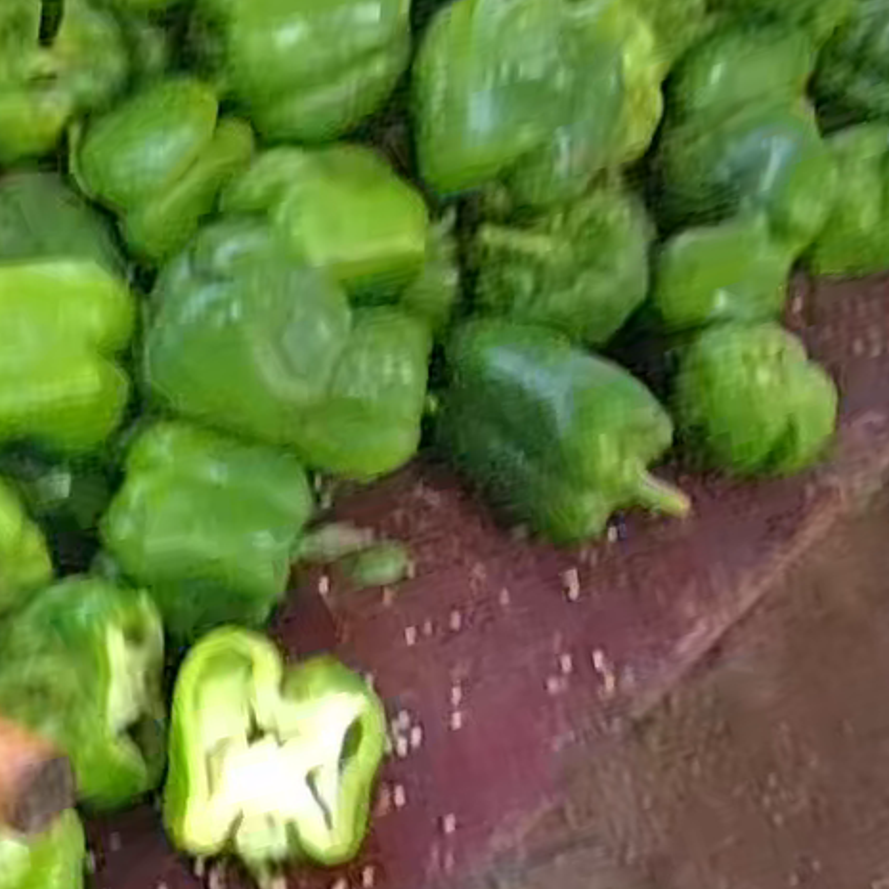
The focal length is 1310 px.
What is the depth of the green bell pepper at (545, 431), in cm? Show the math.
Endpoints: (438, 378), (690, 509)
Actual size ≈ 14.2 cm
Size in pixels = √((690 - 438)² + (509 - 378)²) = 284 px
Depth = focal length · actual size / size in pixels = 1310 · 14.2 / 284 = 65.5 cm
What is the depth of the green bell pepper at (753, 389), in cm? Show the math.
Endpoints: (668, 399), (838, 399)
Actual size ≈ 9.0 cm
Size in pixels = 838 - 668 = 170 px
Depth = focal length · actual size / size in pixels = 1310 · 9.0 / 170 = 69.4 cm
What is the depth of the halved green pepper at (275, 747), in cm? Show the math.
Endpoints: (247, 629), (247, 866)
Actual size ≈ 9.8 cm
Size in pixels = 866 - 629 = 237 px
Depth = focal length · actual size / size in pixels = 1310 · 9.8 / 237 = 54.2 cm
